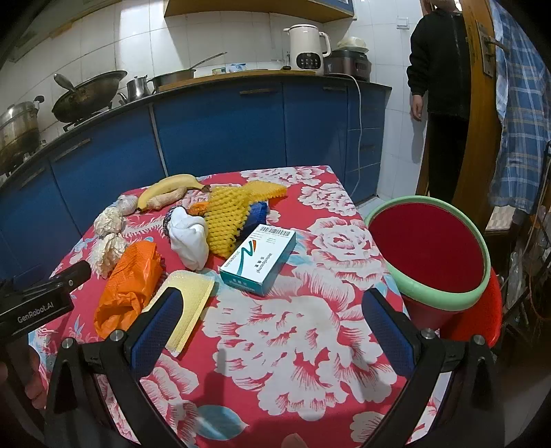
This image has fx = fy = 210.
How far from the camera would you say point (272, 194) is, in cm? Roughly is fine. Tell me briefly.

The distance between the lens and point (272, 194) is 32 centimetres.

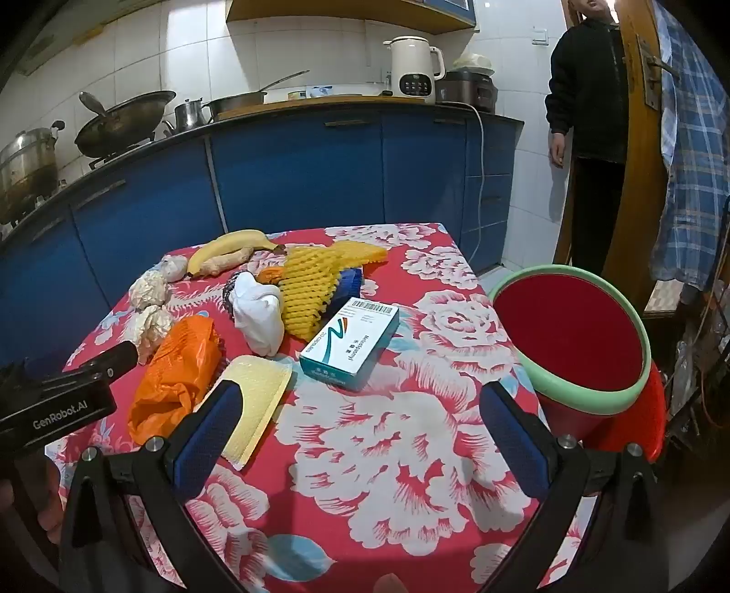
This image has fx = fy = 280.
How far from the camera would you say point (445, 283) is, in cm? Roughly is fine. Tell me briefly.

The distance between the lens and point (445, 283) is 31 centimetres.

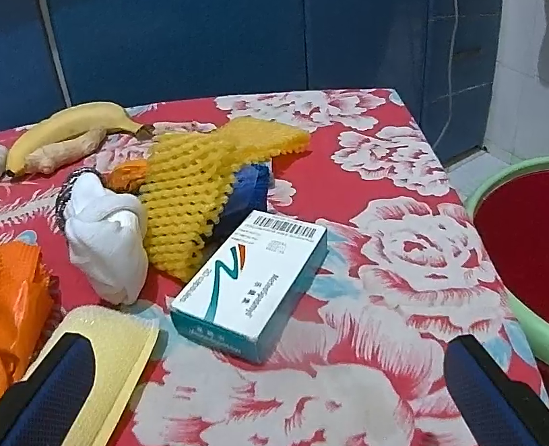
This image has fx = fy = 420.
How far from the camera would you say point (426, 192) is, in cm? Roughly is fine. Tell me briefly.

The distance between the lens and point (426, 192) is 29 centimetres.

